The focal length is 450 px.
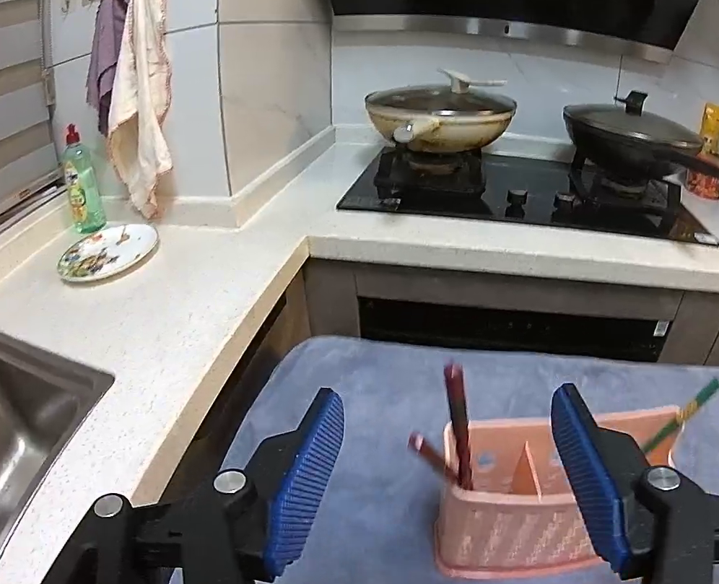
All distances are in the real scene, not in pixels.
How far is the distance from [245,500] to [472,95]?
905mm

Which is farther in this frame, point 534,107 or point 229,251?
point 534,107

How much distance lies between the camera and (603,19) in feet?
2.617

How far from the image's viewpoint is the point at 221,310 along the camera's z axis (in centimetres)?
56.9

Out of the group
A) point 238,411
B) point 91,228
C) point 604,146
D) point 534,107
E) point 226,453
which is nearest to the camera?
point 226,453

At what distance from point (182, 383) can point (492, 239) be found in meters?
0.516

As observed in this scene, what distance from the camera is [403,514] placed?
1.237 feet

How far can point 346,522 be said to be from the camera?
374 millimetres

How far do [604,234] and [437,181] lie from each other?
1.183 ft

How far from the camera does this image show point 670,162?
0.696m

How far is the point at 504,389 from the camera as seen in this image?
0.501 m

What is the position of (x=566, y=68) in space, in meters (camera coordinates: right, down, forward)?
(0.524, -0.595, 0.973)

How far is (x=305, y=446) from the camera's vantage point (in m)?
0.097

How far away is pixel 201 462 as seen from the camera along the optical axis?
0.464 meters

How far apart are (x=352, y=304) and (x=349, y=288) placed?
3.8cm

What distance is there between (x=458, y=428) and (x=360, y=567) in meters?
0.218

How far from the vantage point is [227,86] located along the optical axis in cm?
66.8

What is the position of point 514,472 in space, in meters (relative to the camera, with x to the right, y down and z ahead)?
(0.116, 0.143, 0.312)

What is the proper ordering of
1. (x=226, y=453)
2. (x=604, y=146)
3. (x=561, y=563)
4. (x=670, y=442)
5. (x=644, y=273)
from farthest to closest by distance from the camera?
(x=604, y=146)
(x=644, y=273)
(x=226, y=453)
(x=561, y=563)
(x=670, y=442)

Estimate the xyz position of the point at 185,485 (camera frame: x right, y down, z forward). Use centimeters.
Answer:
(-20.1, 21.0, 43.3)

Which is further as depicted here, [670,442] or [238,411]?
[238,411]

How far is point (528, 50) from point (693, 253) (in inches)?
26.96

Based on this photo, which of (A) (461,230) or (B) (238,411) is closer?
(B) (238,411)
